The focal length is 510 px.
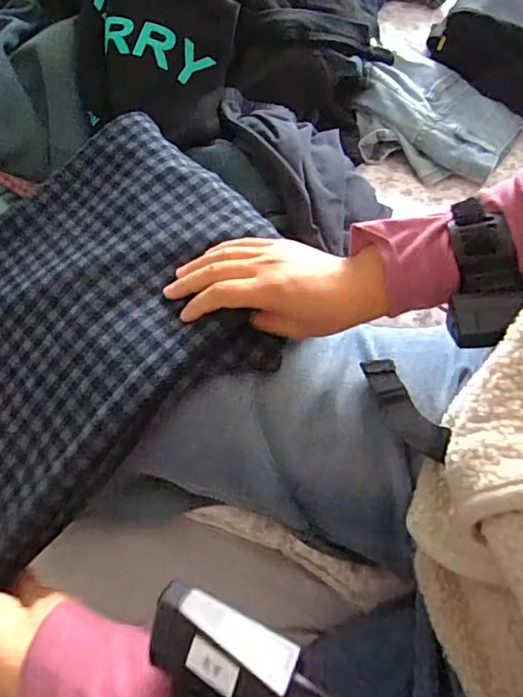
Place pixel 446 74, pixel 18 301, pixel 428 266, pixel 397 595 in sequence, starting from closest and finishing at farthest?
pixel 428 266, pixel 18 301, pixel 397 595, pixel 446 74

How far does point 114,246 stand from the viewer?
1.373 ft

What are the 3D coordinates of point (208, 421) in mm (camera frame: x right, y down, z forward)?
(-43, 50, 411)

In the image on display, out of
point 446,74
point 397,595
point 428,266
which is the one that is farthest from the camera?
point 446,74

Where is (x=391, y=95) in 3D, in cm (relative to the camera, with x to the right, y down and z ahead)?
(17.9, -34.6, 66.9)

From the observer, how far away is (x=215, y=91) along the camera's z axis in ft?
1.819

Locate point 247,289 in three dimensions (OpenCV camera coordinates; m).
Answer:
(-0.011, -0.046, 0.379)

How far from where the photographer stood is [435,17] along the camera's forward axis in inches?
31.90

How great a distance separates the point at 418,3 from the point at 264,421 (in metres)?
0.818

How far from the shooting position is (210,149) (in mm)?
535

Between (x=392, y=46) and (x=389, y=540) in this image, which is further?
(x=392, y=46)

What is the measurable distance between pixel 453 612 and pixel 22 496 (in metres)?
0.294

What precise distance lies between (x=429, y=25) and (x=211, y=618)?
2.964 feet

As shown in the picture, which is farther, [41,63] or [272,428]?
[41,63]

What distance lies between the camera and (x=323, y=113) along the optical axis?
656 mm

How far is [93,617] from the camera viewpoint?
0.338 meters

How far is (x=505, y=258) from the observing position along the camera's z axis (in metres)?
0.370

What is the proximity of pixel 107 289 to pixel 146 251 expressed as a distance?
1.80 inches

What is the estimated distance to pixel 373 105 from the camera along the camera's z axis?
2.180 feet

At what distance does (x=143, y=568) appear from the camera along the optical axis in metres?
0.495

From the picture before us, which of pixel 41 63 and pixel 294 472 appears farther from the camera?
pixel 41 63

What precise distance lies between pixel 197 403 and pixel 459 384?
218 millimetres

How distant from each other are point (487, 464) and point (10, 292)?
1.202 ft
